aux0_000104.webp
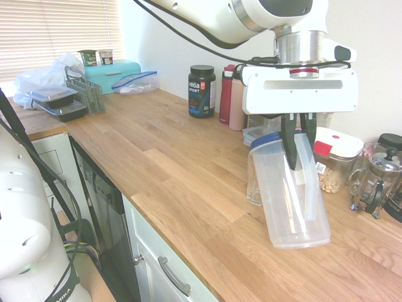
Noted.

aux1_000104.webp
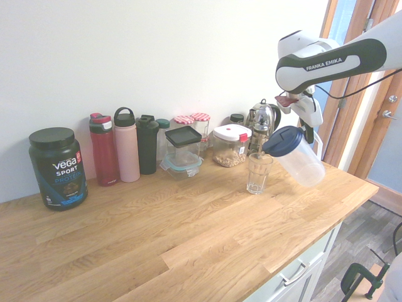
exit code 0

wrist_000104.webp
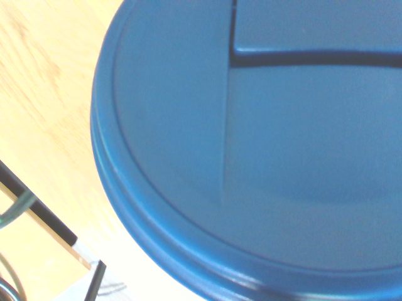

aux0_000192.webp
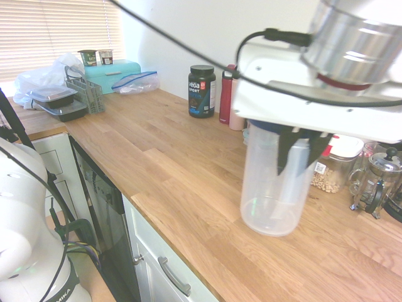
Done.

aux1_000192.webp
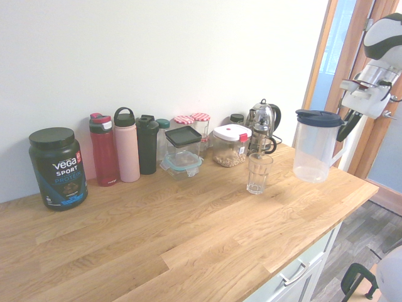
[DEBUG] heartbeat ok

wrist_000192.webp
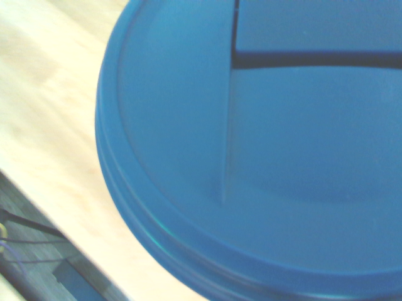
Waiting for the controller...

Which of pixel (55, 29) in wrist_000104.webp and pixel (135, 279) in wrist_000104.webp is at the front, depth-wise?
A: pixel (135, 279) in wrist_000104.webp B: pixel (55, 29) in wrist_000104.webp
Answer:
B
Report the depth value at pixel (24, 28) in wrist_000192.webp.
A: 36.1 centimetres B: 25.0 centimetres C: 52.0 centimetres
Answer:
C
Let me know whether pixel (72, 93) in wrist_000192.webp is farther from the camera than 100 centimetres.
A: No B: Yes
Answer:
A
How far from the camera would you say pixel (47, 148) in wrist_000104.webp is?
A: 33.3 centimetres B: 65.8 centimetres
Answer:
A
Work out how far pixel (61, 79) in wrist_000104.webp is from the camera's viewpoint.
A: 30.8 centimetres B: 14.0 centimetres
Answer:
A
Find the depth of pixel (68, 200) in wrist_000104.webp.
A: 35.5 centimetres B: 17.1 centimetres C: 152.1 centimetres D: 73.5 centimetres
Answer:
A
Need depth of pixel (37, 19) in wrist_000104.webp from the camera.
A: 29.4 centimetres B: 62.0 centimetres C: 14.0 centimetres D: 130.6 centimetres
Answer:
A
